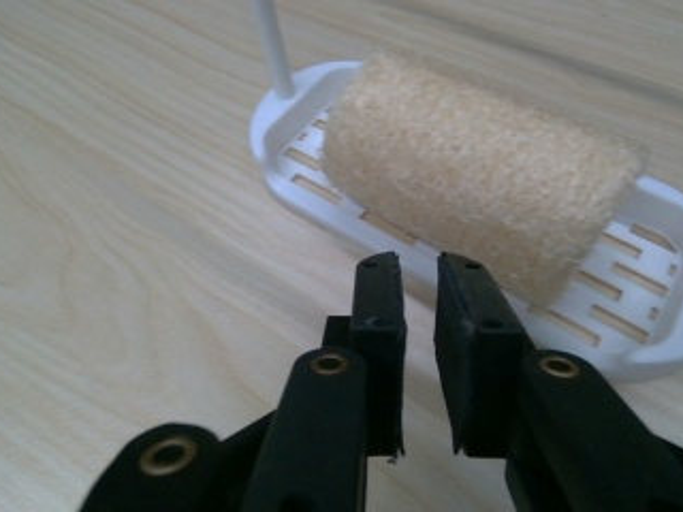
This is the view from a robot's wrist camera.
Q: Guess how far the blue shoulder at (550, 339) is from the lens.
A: I can't see the blue shoulder here.
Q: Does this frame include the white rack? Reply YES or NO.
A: YES
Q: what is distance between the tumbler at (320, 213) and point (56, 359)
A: This photo doesn't show any tumbler.
